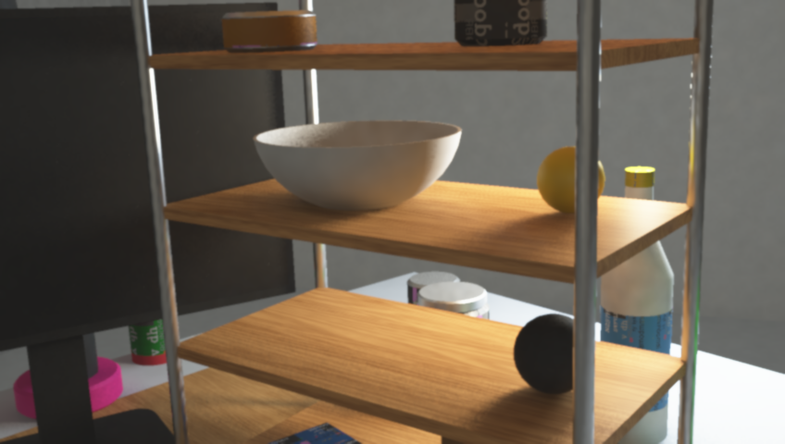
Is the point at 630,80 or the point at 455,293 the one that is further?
the point at 630,80

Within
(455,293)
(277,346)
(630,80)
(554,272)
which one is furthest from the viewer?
(630,80)

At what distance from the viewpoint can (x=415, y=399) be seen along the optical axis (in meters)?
0.733

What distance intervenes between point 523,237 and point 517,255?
0.054 metres

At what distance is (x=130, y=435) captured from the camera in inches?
39.66

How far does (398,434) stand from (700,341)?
10.017 ft

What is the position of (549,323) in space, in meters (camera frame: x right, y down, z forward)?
(0.128, 0.082, 0.713)

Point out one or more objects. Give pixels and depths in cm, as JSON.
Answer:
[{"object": "can", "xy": [269, 31], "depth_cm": 76.4}]

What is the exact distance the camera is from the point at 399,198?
782 mm

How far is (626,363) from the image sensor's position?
31.07 inches

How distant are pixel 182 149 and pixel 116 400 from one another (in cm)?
37.3

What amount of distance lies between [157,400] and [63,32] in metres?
0.485

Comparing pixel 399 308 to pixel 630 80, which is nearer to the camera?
pixel 399 308

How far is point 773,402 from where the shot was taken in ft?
3.462

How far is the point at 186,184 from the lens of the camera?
3.183 feet

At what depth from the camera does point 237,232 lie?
1.011m

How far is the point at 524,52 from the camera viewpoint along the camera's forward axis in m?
0.583

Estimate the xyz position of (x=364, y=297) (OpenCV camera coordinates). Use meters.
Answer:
(-0.032, 0.086, 1.006)
